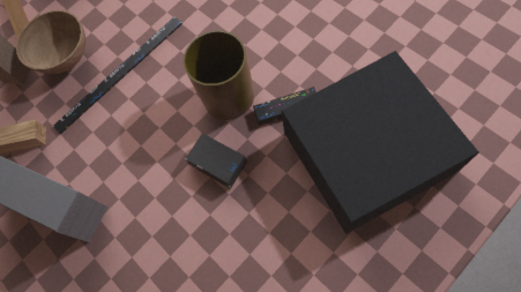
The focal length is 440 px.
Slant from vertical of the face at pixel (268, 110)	89 deg
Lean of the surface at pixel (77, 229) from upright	0 deg
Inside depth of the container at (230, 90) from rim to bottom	8 cm
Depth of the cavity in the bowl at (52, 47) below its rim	4 cm
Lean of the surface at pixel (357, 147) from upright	90 deg
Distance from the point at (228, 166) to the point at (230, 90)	8 cm
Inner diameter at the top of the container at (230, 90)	6 cm
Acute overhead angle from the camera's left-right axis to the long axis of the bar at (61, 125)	46 deg
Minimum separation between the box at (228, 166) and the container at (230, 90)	3 cm
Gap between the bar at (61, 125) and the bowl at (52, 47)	4 cm
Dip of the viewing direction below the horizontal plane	70 deg
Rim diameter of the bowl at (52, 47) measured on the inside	8 cm
